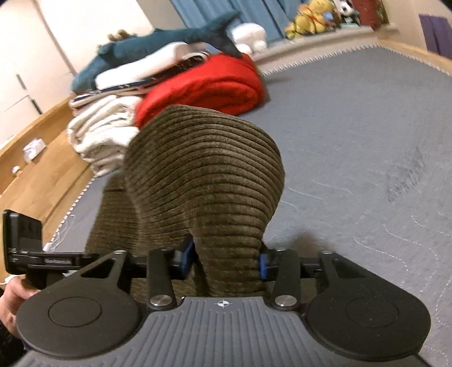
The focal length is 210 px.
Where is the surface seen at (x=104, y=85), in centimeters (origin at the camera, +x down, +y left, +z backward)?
(-61.0, 68.2, -92.2)

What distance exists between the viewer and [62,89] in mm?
1152

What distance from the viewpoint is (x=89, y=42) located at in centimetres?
102.5

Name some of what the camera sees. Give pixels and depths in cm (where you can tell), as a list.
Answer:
- pants (204,169)
- folded red blanket (208,84): 75.9 cm
- blue plush shark (158,42): 84.6 cm
- sheet (367,141): 41.0 cm

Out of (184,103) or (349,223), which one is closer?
(349,223)

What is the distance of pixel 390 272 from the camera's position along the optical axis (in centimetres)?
21.9

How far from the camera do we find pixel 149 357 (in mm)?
36

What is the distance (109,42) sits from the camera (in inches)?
34.03

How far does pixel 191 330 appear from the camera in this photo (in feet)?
0.156

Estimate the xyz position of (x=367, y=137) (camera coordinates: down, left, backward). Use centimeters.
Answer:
(-13.8, -33.6, -41.7)

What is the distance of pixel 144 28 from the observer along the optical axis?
100.6 centimetres

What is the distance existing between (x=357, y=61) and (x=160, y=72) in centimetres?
98.7

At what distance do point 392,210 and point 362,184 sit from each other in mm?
85

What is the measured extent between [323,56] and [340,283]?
1400 mm

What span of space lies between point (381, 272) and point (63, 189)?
154.7cm

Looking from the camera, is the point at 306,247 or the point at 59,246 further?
the point at 59,246

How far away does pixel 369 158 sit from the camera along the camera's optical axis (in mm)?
376
